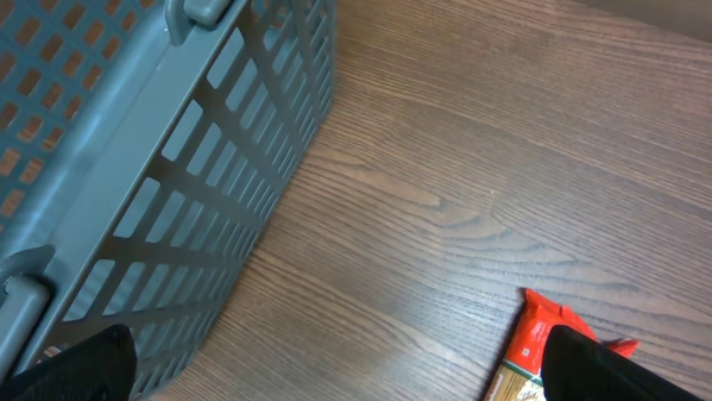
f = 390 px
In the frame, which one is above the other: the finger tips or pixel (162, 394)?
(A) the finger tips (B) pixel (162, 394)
(A)
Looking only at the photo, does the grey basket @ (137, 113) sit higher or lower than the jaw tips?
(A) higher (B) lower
(A)
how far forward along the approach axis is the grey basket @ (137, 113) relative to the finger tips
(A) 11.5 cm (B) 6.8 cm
(B)
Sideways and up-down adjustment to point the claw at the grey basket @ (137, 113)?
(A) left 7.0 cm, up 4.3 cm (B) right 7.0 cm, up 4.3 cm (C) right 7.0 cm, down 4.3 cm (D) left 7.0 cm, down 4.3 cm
(A)
